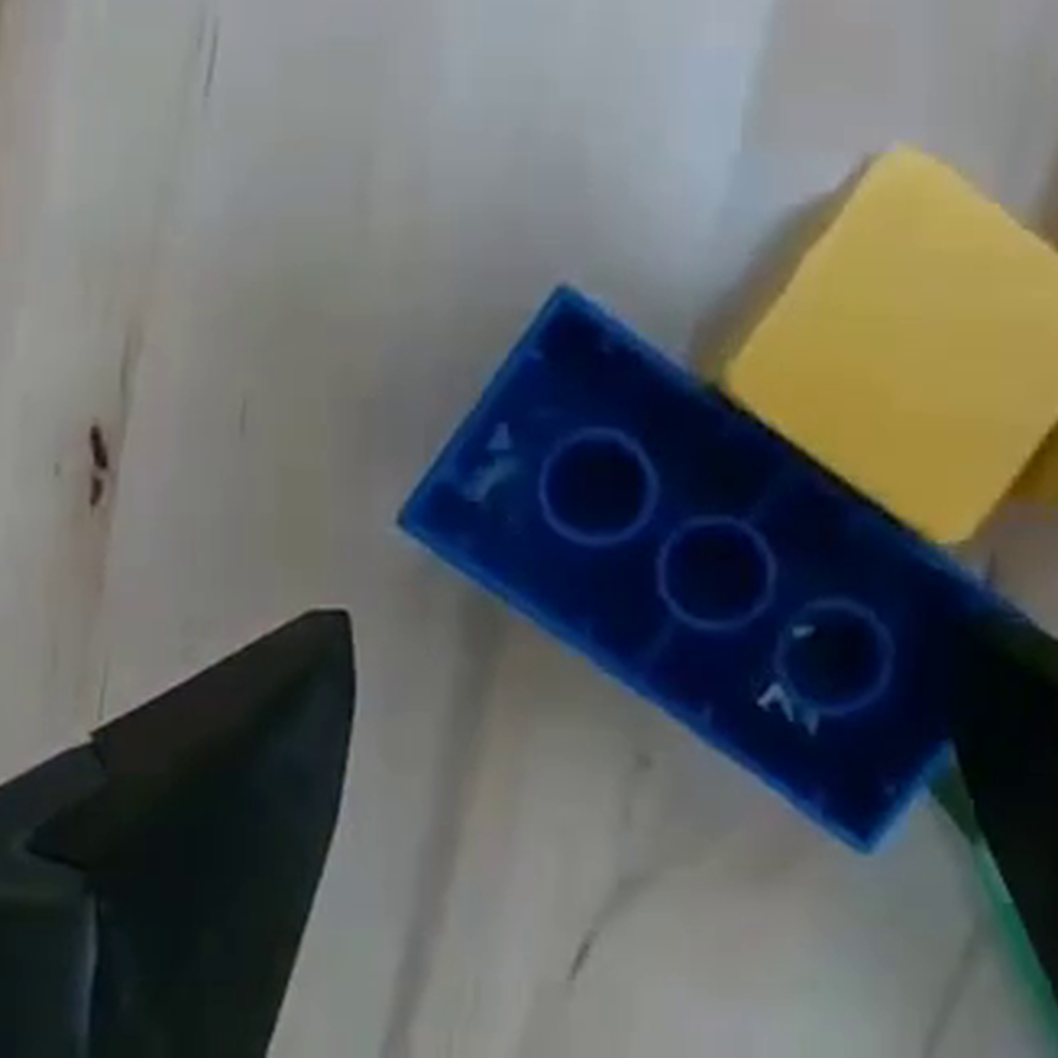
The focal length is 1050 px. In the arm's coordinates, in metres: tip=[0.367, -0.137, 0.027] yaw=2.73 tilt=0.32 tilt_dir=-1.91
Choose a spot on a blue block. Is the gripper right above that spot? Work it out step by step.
Blue block: at (713, 571)
Going straight down, the gripper lands at: (647, 647)
Offset right in the picture ≈ 0.007 m
Offset up in the picture ≈ 0.007 m
Picture right, in the arm's axes = (cos(yaw), sin(yaw)) = (cos(2.73), sin(2.73)) = (-0.916, 0.400)
Picture up, in the arm's axes = (-sin(yaw), cos(yaw)) = (-0.400, -0.916)
Move = offset right * picture right + offset up * picture up = 0.007 * (-0.916, 0.400) + 0.007 * (-0.400, -0.916) = (-0.009, -0.004) m
Target = tip + move = (0.367, -0.137) + (-0.009, -0.004) = (0.358, -0.141) m
Length of the move = sqrt((-0.009)^2 + (-0.004)^2) = 0.010 m
Lined up (within 0.02 m)? 0.010 < 0.02, so yes
